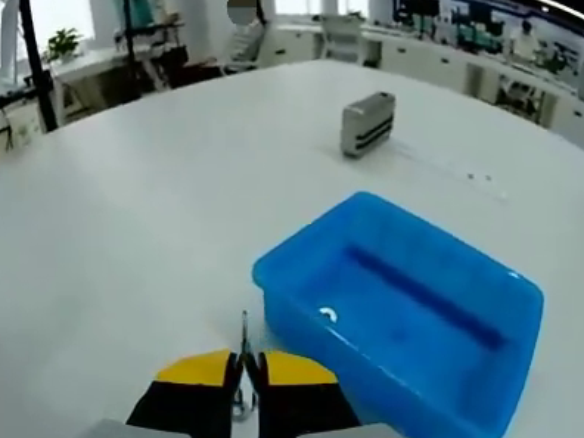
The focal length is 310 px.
the blue container seen at <403, 332> camera distance (mm):
200
the spot at <182, 193> depth from viewpoint (mm):
325
Distance (the blue container seen at <403, 332>, the spot at <441, 294>) (mm):
46
camera depth of the spot at <89, 21> (mm):
2858
measured depth of the spot at <167, 136> (mm):
452
closer one (the spot at <441, 294>, the spot at <161, 39>):
spot at <441, 294>
farther object (the spot at <497, 236> | the spot at <105, 37>):
spot at <105, 37>
